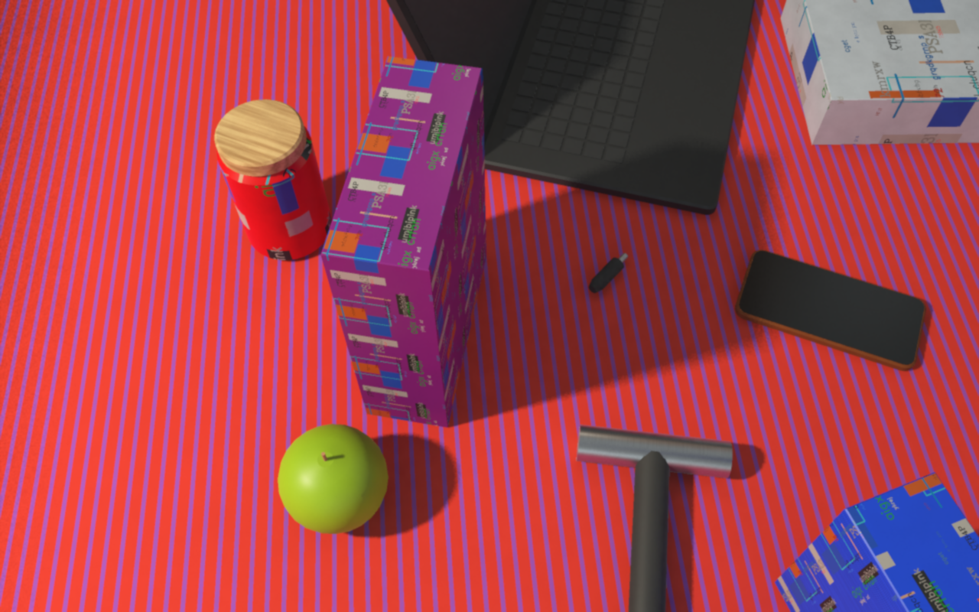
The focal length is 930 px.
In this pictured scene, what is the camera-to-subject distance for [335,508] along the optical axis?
618 mm

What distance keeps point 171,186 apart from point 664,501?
50.9 cm

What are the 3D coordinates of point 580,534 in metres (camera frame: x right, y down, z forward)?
(0.065, 0.163, 0.666)

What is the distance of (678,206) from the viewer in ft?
2.658

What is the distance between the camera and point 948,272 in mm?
779

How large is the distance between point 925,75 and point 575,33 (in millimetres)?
321

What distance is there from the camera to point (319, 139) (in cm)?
86.1

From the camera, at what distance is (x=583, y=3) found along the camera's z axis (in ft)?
3.065

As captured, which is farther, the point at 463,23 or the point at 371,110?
the point at 463,23

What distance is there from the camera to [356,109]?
88.0 cm

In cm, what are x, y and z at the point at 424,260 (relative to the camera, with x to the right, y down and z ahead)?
(-3.7, -2.6, 52.7)

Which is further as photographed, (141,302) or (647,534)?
(141,302)

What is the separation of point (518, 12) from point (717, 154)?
0.240 meters

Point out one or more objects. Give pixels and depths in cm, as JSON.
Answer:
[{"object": "box", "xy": [412, 239], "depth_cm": 53.5}, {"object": "phone", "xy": [832, 310], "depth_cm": 75.1}]

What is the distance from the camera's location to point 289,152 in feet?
2.264

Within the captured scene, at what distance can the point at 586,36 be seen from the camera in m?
0.910

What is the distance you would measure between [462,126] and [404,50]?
0.376m

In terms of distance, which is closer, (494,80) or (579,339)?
(579,339)
